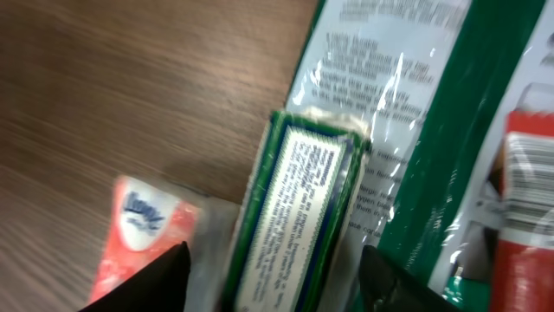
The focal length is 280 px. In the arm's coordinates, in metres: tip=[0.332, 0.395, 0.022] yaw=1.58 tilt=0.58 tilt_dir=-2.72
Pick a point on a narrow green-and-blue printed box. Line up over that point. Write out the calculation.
Narrow green-and-blue printed box: at (294, 208)
Spot straight below the gripper: (273, 258)
Gap right in the image ≈ 0.009 m
Gap up in the image ≈ 0.018 m
Image right, in the arm's axes = (cos(yaw), sin(yaw)) = (cos(1.58), sin(1.58)) = (-0.009, 1.000)
Image up, in the arm's axes = (-sin(yaw), cos(yaw)) = (-1.000, -0.009)
Move = gap right × image right + gap up × image up = 0.009 × (-0.009, 1.000) + 0.018 × (-1.000, -0.009) = (-0.018, 0.009) m
New position = tip + move = (0.332, 0.395) + (-0.018, 0.009) = (0.314, 0.404) m
Distance to move = √((-0.018)² + 0.009²) = 0.02012 m
Lined up already (within 0.02 m)? 0.02012 ≥ 0.02, so no
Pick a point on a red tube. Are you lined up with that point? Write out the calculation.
Red tube: at (524, 217)
Spot straight below the gripper: (273, 258)
Gap right in the image ≈ 0.075 m
Gap up in the image ≈ 0.015 m
Image right, in the arm's axes = (cos(yaw), sin(yaw)) = (cos(1.58), sin(1.58)) = (-0.009, 1.000)
Image up, in the arm's axes = (-sin(yaw), cos(yaw)) = (-1.000, -0.009)
Move = gap right × image right + gap up × image up = 0.075 × (-0.009, 1.000) + 0.015 × (-1.000, -0.009) = (-0.016, 0.075) m
New position = tip + move = (0.332, 0.395) + (-0.016, 0.075) = (0.316, 0.470) m
Distance to move = √((-0.016)² + 0.075²) = 0.077 m
Lined up (within 0.02 m)? 0.077 ≥ 0.02, so no
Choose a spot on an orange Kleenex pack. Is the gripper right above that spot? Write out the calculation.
Orange Kleenex pack: at (134, 229)
Spot straight below the gripper: (273, 258)
Gap right in the image ≈ -0.059 m
Gap up in the image ≈ 0.007 m
Image right, in the arm's axes = (cos(yaw), sin(yaw)) = (cos(1.58), sin(1.58)) = (-0.009, 1.000)
Image up, in the arm's axes = (-sin(yaw), cos(yaw)) = (-1.000, -0.009)
Move = gap right × image right + gap up × image up = -0.059 × (-0.009, 1.000) + 0.007 × (-1.000, -0.009) = (-0.006, -0.059) m
New position = tip + move = (0.332, 0.395) + (-0.006, -0.059) = (0.326, 0.336) m
Distance to move = √((-0.006)² + (-0.059)²) = 0.059 m
Lined up (within 0.02 m)? 0.059 ≥ 0.02, so no
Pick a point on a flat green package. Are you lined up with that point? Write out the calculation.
Flat green package: at (433, 130)
Spot straight below the gripper: (273, 258)
Gap right in the image ≈ 0.054 m
Gap up in the image ≈ 0.045 m
Image right, in the arm's axes = (cos(yaw), sin(yaw)) = (cos(1.58), sin(1.58)) = (-0.009, 1.000)
Image up, in the arm's axes = (-sin(yaw), cos(yaw)) = (-1.000, -0.009)
Move = gap right × image right + gap up × image up = 0.054 × (-0.009, 1.000) + 0.045 × (-1.000, -0.009) = (-0.045, 0.054) m
New position = tip + move = (0.332, 0.395) + (-0.045, 0.054) = (0.287, 0.449) m
Distance to move = √((-0.045)² + 0.054²) = 0.070 m
Lined up (within 0.02 m)? 0.070 ≥ 0.02, so no
